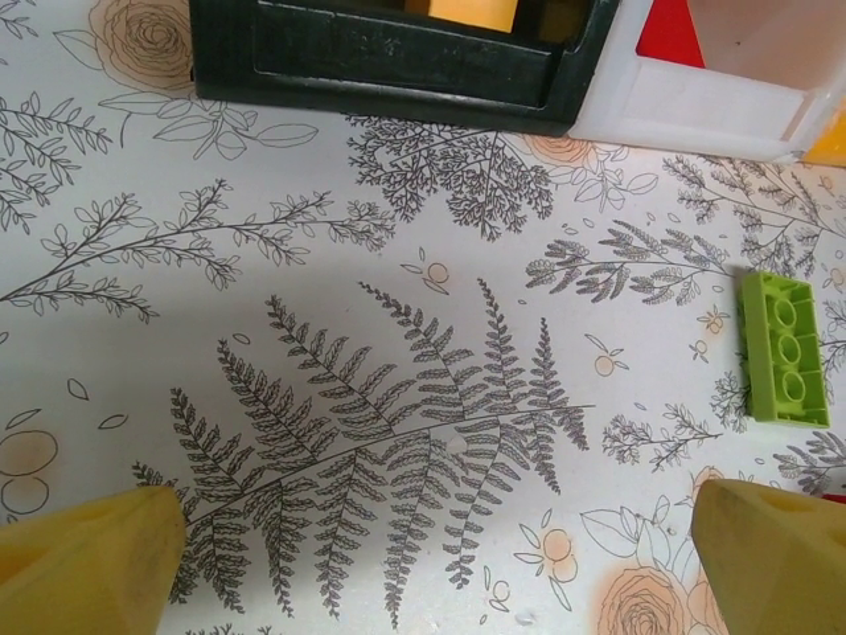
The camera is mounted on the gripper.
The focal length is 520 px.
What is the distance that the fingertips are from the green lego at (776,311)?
19.3 centimeters
